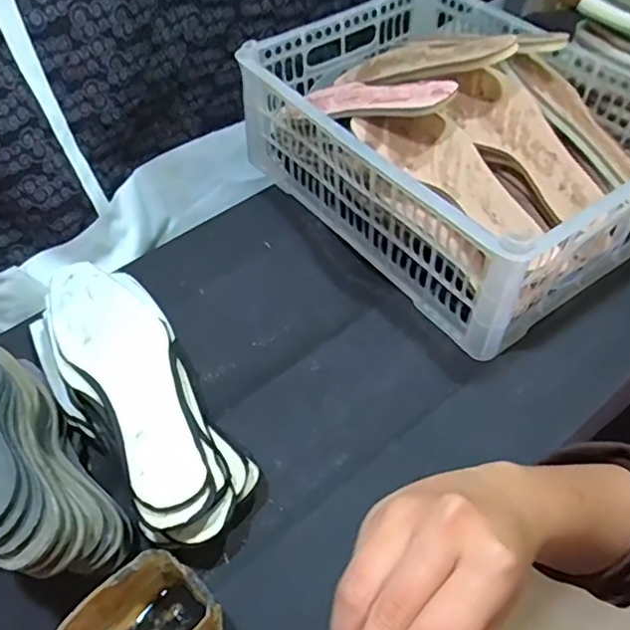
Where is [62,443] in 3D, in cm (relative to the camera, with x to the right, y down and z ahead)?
(-22.6, 11.6, 50.2)

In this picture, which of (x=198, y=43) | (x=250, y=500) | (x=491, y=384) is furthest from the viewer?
(x=198, y=43)

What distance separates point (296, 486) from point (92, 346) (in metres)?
0.22

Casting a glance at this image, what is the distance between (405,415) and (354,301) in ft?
0.51

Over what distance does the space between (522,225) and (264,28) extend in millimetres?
530

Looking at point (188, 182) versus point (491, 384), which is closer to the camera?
point (491, 384)

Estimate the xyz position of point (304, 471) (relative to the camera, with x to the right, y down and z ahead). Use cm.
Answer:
(-1.0, 14.1, 51.1)

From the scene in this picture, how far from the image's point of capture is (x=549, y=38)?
678mm

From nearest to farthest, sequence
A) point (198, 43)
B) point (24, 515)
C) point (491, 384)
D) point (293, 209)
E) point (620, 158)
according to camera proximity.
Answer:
1. point (24, 515)
2. point (491, 384)
3. point (620, 158)
4. point (293, 209)
5. point (198, 43)

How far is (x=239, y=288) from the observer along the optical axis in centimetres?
66.4

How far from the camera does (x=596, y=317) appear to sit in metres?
0.65

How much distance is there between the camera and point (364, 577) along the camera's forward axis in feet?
0.70

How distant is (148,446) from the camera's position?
1.462ft

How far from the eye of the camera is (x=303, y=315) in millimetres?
645

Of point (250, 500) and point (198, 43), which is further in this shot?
point (198, 43)

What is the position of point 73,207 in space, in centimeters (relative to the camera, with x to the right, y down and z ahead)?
(-31.9, -13.9, 76.7)

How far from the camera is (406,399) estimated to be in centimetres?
55.9

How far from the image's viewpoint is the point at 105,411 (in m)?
0.48

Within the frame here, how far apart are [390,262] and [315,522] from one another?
0.31m

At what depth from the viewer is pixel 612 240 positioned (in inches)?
25.43

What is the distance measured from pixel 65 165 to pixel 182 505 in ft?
1.66

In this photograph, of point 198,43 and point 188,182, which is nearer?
point 198,43

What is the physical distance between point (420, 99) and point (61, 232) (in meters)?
0.49
